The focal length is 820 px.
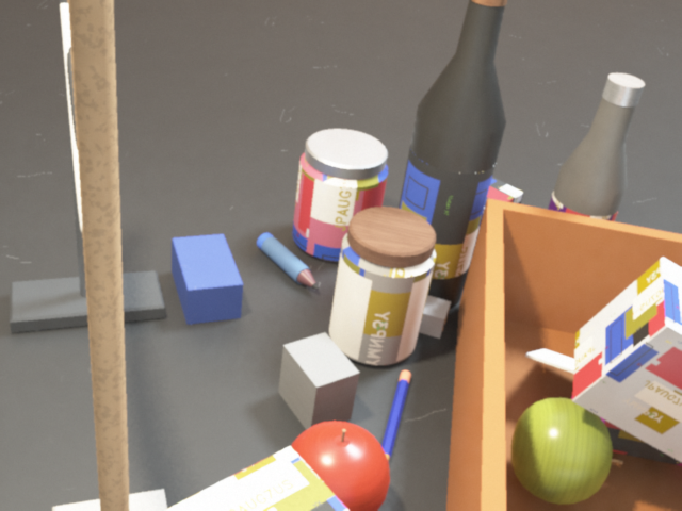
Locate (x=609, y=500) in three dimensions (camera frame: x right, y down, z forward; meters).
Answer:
(0.198, 0.181, 0.609)

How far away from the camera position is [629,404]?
545 mm

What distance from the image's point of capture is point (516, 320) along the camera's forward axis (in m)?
0.773

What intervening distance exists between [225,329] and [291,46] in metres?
0.697

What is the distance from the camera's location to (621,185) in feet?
2.369

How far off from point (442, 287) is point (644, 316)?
0.254 m

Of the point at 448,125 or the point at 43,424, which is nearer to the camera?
the point at 43,424

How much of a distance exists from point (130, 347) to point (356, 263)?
7.97 inches

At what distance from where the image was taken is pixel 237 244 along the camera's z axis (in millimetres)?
828

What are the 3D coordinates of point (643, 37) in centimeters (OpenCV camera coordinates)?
(57.0, -41.1, 155.5)

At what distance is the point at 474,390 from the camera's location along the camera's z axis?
56.0cm

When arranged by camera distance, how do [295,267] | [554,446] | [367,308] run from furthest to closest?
[295,267]
[367,308]
[554,446]

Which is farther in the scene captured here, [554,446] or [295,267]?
[295,267]

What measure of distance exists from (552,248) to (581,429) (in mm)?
204

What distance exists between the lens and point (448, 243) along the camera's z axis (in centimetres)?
73.0

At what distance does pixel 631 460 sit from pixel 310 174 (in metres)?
0.373

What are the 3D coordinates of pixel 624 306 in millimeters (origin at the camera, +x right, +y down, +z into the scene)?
(192, 34, 557)

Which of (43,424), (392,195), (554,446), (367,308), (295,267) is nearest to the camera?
(554,446)

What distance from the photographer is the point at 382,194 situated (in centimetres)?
80.1

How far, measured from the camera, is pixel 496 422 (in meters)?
0.496

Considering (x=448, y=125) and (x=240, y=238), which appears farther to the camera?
(x=240, y=238)

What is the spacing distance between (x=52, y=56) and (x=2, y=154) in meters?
0.287

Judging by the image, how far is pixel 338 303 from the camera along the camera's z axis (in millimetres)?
689
